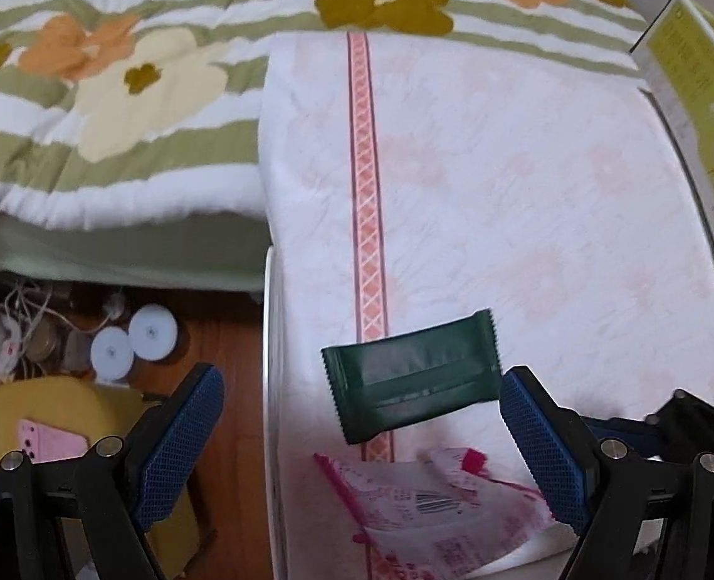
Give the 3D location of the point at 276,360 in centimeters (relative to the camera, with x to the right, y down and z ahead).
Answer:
(-4.1, 3.6, 19.2)

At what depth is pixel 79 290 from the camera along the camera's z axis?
83.0cm

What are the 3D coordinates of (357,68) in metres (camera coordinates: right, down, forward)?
(0.000, -0.174, 0.269)

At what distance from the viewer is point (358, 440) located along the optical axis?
0.637 feet

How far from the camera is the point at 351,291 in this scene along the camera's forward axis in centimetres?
21.8

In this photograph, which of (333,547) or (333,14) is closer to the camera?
(333,547)

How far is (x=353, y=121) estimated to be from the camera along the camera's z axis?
25.2cm

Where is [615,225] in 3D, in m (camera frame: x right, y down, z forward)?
(0.203, -0.048, 0.252)

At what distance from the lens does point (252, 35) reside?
0.495 metres

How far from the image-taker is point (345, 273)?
221 millimetres

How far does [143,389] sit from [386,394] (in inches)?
32.75

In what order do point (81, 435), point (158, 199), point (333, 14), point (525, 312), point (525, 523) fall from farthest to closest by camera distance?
1. point (333, 14)
2. point (81, 435)
3. point (158, 199)
4. point (525, 312)
5. point (525, 523)

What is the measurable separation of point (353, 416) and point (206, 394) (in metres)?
0.108

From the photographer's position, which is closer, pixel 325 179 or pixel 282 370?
pixel 282 370

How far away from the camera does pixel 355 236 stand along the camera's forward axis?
227mm

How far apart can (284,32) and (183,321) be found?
67.3 cm

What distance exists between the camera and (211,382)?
106 millimetres

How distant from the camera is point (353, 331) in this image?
21.2 cm

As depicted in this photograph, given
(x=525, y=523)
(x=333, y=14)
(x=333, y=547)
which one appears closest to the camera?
(x=525, y=523)

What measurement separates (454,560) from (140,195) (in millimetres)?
446

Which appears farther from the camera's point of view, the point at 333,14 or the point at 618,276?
the point at 333,14

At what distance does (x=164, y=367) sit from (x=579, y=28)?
127.2 centimetres

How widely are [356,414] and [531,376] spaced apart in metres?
0.112
